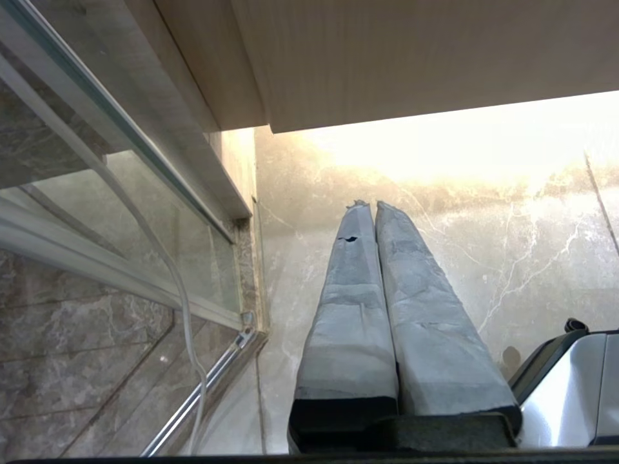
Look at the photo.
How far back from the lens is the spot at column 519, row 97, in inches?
18.8 in, roughly.
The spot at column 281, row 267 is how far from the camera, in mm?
Around 624 mm.
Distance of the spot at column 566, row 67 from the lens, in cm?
About 43.6 cm.
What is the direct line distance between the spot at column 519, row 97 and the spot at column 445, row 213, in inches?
approx 8.3 in
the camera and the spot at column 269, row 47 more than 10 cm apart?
yes
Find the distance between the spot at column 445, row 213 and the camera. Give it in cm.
I'd estimate 63.6 cm.
